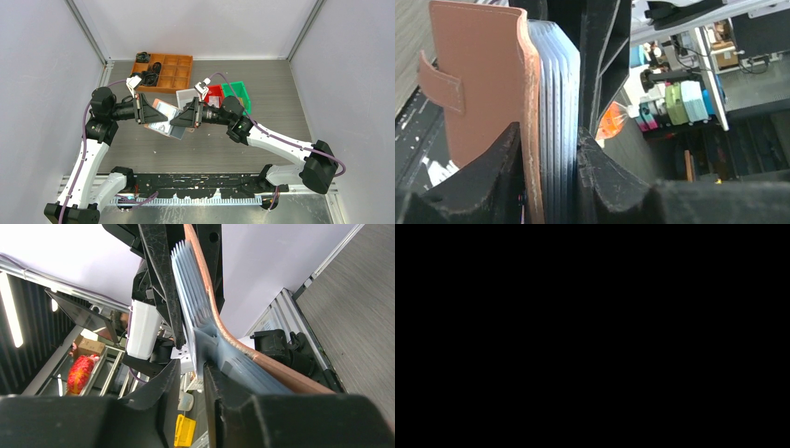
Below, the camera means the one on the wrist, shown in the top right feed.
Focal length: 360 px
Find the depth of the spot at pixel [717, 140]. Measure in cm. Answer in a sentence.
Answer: Along the camera's viewing axis, the spot at pixel [717, 140] is 523.5 centimetres out.
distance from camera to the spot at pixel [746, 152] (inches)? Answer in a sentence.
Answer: The distance from the camera to the spot at pixel [746, 152] is 198.3 inches.
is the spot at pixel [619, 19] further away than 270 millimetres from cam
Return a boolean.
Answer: False
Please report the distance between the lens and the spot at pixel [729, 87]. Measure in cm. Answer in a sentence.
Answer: In camera coordinates, the spot at pixel [729, 87] has a depth of 502.9 centimetres.
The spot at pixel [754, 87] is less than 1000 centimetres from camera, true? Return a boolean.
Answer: True
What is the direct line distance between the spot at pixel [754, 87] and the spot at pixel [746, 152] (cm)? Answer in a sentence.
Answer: Measured point to point, the spot at pixel [754, 87] and the spot at pixel [746, 152] are 86.2 centimetres apart.
